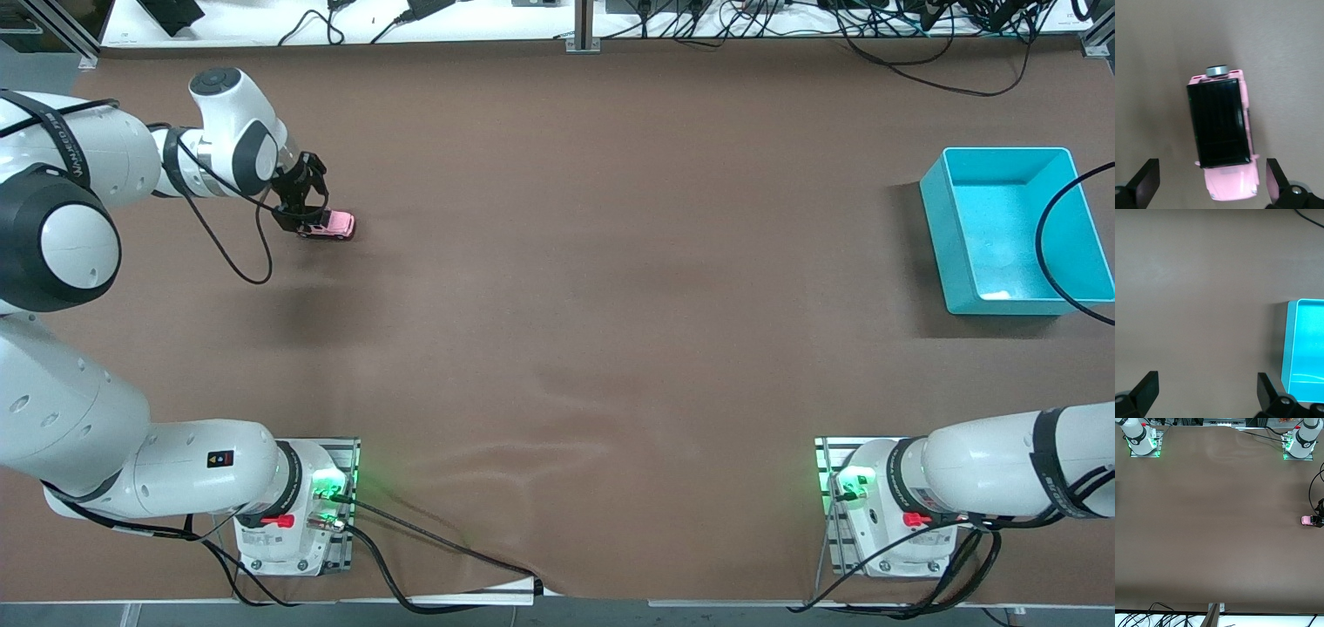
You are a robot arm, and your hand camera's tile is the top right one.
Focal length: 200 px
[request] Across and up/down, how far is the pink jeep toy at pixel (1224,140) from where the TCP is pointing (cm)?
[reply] Right 1.0 centimetres and up 2.1 centimetres
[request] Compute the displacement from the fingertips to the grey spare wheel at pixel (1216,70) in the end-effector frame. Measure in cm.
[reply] Right 0.3 centimetres, up 7.8 centimetres and forward 1.1 centimetres
